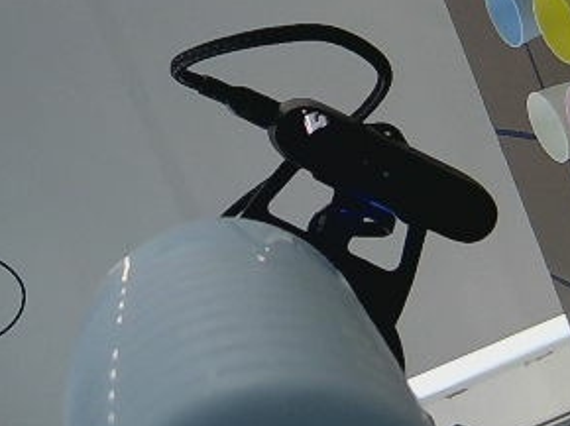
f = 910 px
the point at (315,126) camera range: 1.1 feet
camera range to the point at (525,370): 8.7 feet
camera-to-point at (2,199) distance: 8.2 feet
